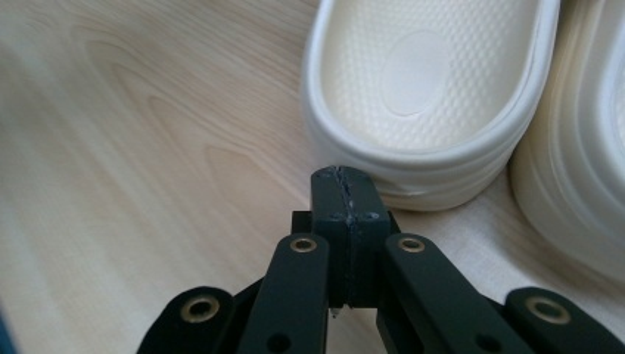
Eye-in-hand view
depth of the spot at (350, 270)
Depth: 8.1 cm.

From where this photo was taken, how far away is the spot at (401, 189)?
Estimated at 10.0 cm.

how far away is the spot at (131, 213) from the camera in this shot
Estimated at 16.4 cm.

